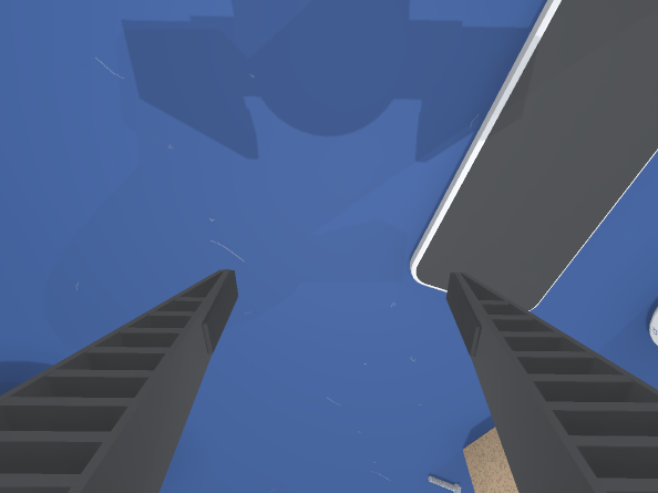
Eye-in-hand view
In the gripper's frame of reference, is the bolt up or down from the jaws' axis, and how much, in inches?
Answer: 9.2 inches down
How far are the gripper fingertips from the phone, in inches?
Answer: 4.6 inches
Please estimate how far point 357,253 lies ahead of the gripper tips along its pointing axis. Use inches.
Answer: 2.6 inches
